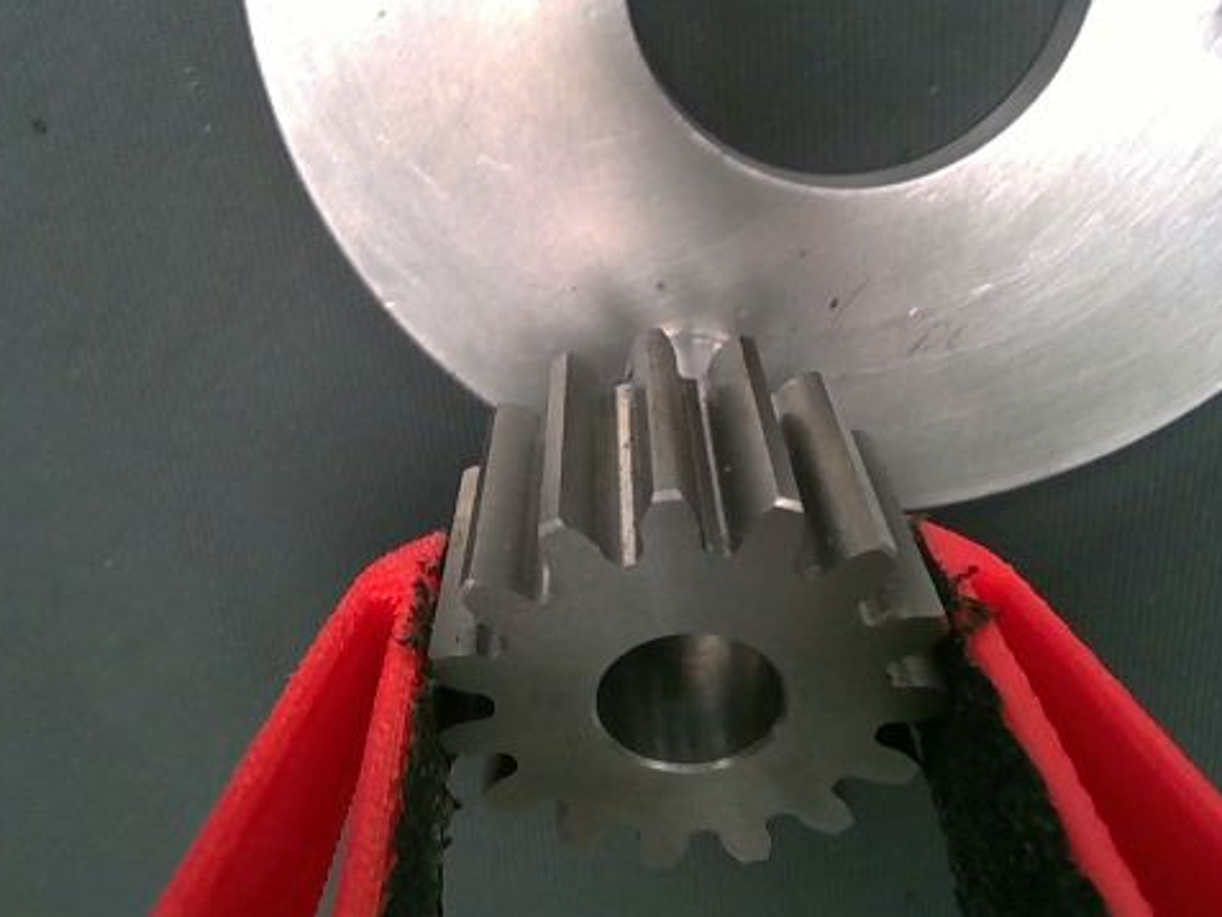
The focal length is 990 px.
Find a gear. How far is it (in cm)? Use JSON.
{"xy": [690, 613], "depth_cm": 7.6}
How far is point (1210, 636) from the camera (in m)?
0.14
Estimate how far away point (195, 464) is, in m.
0.14
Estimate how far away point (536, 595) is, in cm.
7.6
